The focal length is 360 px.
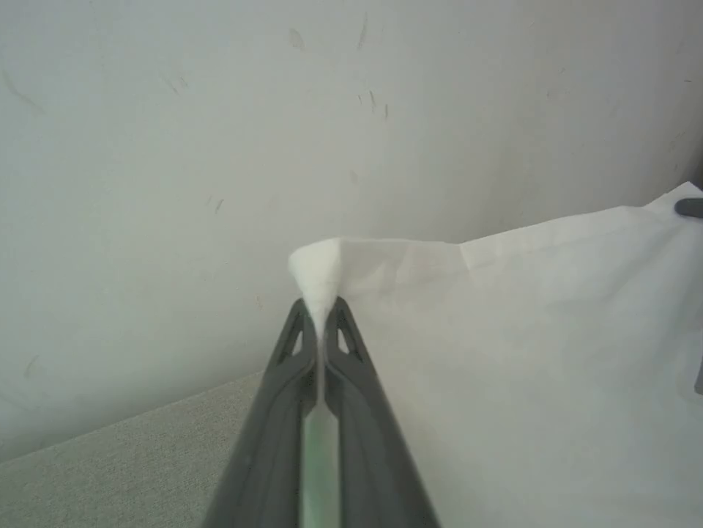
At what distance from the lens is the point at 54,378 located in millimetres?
356

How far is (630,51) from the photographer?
48.3cm

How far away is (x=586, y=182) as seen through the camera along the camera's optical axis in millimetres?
604

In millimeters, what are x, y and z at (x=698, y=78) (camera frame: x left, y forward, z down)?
(-577, 589, -309)

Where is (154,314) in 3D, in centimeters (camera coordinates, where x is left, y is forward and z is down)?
(20.8, 37.1, 5.4)

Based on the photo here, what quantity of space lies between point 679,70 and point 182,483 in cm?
83.6

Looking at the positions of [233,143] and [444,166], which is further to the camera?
[444,166]

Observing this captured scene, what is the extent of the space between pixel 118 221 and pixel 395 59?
296mm

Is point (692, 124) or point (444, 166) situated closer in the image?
point (444, 166)

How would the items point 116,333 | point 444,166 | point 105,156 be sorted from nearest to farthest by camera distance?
point 105,156
point 116,333
point 444,166

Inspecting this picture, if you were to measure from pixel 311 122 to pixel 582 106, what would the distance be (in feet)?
1.31

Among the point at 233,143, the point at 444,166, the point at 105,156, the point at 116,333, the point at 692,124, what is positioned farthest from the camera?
the point at 692,124

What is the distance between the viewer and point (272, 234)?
38.4 centimetres

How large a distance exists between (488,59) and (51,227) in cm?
45.5

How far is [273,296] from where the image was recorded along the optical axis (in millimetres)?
430

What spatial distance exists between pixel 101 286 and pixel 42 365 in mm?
110

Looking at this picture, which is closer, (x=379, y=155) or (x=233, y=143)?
(x=233, y=143)

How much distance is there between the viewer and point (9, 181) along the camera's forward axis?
9.99 inches

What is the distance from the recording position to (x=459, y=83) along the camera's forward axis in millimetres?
389

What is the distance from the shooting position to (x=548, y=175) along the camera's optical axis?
54.6cm

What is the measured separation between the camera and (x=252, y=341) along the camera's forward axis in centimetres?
45.1

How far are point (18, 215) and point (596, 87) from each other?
67.0 centimetres

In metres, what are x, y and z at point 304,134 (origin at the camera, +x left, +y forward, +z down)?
(0.045, 0.342, -0.123)
